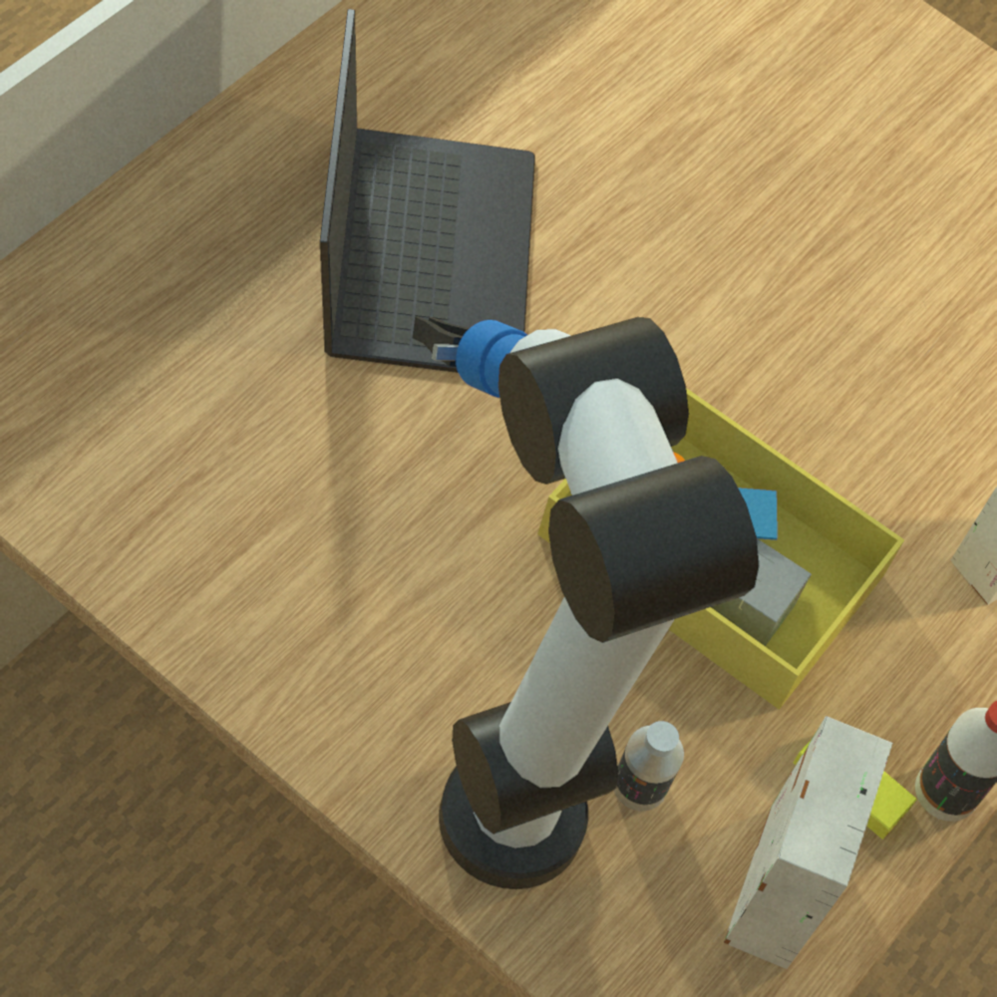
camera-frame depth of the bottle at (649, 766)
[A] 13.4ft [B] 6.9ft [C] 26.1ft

[B] 6.9ft

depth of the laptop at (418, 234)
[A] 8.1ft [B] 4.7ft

[A] 8.1ft

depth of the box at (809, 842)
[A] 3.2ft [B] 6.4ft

[B] 6.4ft

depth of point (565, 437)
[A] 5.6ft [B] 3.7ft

[A] 5.6ft

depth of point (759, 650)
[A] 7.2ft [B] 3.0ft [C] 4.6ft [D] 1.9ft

[A] 7.2ft

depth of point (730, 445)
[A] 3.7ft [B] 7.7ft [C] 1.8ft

[B] 7.7ft

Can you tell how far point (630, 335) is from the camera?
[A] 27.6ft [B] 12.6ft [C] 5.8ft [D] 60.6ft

[C] 5.8ft

